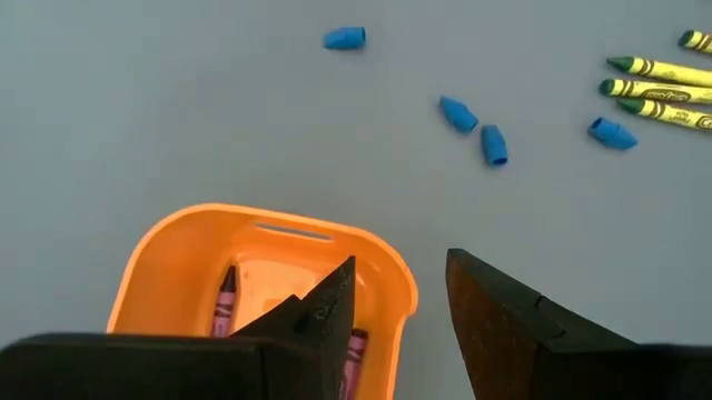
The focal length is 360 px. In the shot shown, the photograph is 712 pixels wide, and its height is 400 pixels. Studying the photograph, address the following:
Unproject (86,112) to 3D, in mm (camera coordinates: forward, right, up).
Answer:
(199, -153, 51)

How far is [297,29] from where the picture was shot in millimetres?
213

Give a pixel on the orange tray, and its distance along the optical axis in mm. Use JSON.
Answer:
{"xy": [178, 250], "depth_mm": 144}

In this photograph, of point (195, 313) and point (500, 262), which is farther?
point (500, 262)

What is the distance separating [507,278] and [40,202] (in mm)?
231

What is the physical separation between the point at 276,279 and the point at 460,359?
102 millimetres

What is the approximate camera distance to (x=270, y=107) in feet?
0.668

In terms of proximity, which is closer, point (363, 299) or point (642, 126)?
point (363, 299)

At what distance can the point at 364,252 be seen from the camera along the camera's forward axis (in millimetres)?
149

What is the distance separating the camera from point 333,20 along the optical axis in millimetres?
215

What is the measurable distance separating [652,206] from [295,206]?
0.200m

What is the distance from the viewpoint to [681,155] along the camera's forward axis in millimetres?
207

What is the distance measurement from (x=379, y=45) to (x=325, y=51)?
0.033 m

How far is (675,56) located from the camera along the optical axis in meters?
0.219

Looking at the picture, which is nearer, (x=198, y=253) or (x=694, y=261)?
(x=198, y=253)

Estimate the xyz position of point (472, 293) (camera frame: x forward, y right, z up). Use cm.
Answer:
(8.3, 2.6, -2.1)

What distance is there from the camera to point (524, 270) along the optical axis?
192 mm

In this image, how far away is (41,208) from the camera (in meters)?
0.189
